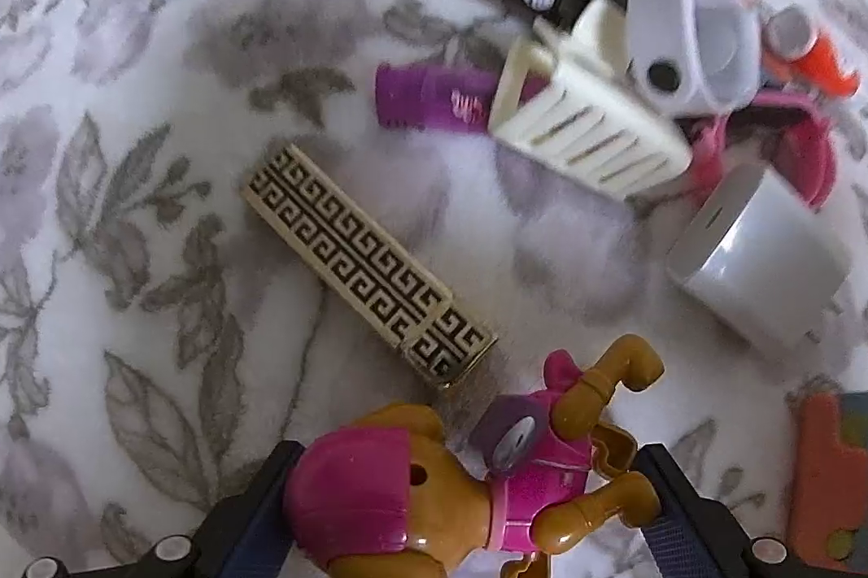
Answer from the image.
Suppose the gold patterned bar gets carried past the white charger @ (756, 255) to its far side. Would it go left or right across the image? Answer in JSON.
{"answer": "right"}
To line the gold patterned bar up horizontally with the white charger in the image, which way should it not slide, left or right? Answer in JSON.
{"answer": "left"}
